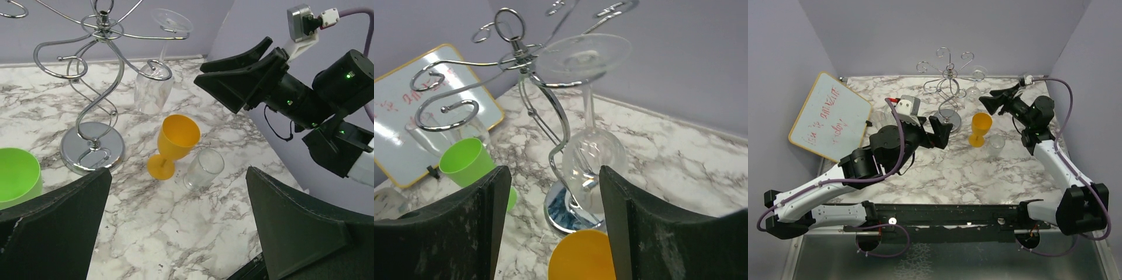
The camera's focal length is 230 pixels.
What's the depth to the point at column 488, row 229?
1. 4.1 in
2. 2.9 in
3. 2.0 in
1
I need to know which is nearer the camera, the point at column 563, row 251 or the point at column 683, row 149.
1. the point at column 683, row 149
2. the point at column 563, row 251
2
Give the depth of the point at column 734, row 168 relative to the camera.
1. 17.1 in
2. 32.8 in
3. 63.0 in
1
